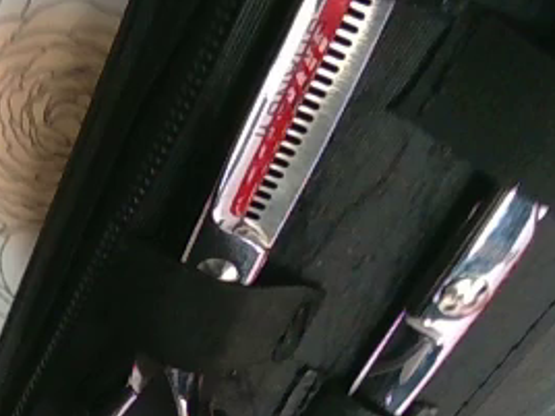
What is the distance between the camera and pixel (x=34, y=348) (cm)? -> Approximately 13.0 cm.
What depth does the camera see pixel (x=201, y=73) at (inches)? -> About 4.4 in from the camera.
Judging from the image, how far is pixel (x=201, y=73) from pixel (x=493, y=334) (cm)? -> I get 7.8 cm.
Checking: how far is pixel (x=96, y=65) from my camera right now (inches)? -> The camera is 4.7 in from pixel (x=96, y=65).
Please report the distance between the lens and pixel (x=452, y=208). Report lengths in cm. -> It's about 13.5 cm away.
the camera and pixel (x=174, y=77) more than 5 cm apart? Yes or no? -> yes
